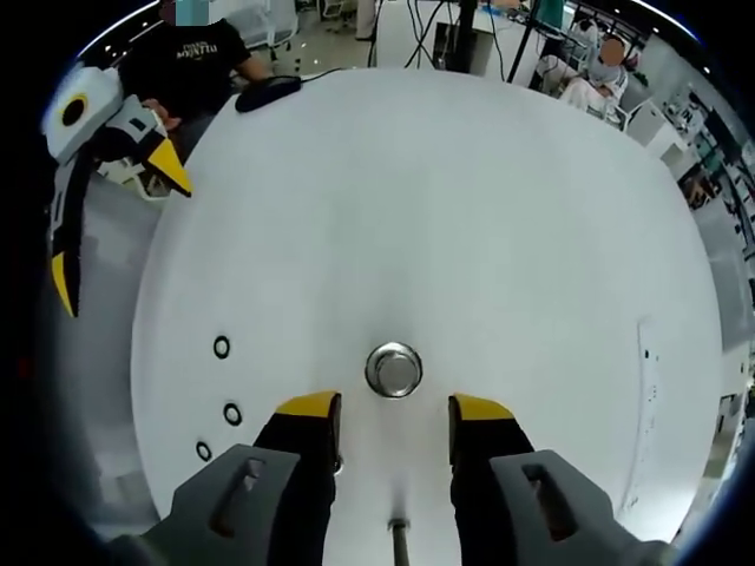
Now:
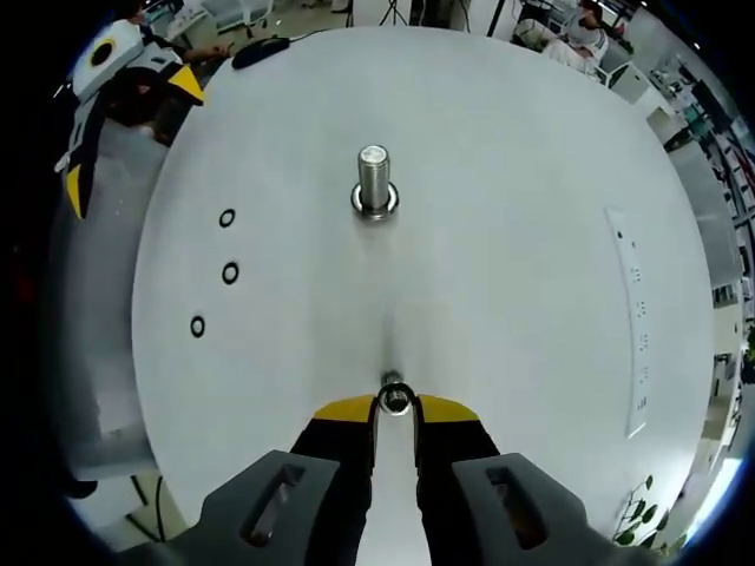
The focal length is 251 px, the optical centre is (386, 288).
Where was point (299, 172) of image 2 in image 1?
[301, 306]
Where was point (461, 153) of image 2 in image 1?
[500, 287]
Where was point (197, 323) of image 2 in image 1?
[202, 448]
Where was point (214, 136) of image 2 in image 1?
[205, 214]
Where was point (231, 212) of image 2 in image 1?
[226, 341]
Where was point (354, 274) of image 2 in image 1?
[366, 445]
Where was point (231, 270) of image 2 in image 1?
[232, 411]
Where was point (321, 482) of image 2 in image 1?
on the gripper
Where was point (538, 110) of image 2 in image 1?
[584, 199]
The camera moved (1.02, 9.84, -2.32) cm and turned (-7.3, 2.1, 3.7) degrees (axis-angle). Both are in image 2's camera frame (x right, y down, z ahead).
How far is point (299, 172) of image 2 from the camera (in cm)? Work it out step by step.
In image 1: (301, 306)
Lens distortion: too large to triangulate
Depth ≈ 19.8 cm
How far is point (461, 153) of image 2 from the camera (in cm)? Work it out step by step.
In image 1: (500, 287)
Lens distortion: too large to triangulate
Depth ≈ 20.5 cm
